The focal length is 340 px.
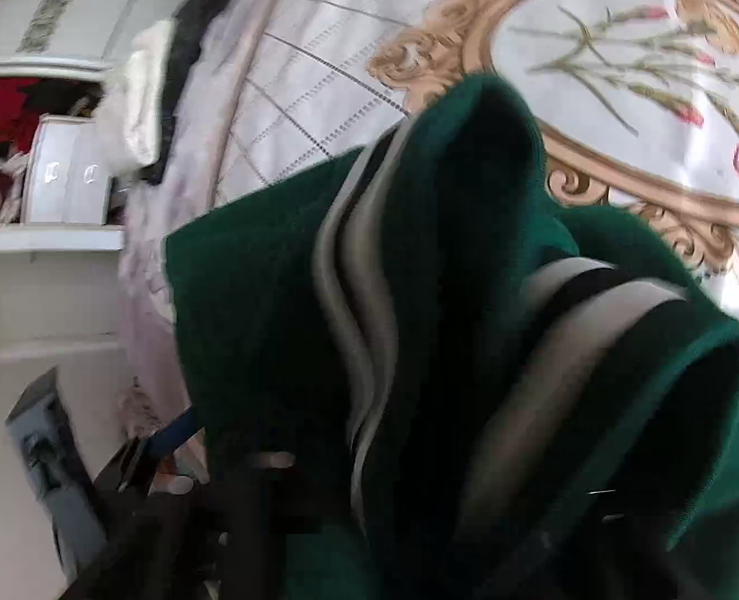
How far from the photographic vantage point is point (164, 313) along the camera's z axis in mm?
370

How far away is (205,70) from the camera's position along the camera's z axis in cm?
31.4

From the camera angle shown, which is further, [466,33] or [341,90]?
[341,90]

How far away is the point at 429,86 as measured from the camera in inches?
5.99

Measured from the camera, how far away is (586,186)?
11.4 centimetres

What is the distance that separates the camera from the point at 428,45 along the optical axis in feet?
0.492

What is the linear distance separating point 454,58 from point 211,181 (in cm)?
24.0

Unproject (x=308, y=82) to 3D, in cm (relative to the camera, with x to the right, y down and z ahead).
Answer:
(-4.5, -15.4, 20.6)

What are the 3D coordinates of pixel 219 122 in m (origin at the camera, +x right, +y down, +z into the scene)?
(-0.148, -0.172, 0.279)

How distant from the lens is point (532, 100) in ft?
0.404

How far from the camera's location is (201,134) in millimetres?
302

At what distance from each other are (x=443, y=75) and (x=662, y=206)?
12.2cm

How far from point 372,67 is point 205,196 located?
0.201 m

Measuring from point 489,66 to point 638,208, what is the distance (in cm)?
9.7

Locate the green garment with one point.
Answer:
(468,363)

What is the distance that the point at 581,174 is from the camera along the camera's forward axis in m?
0.115
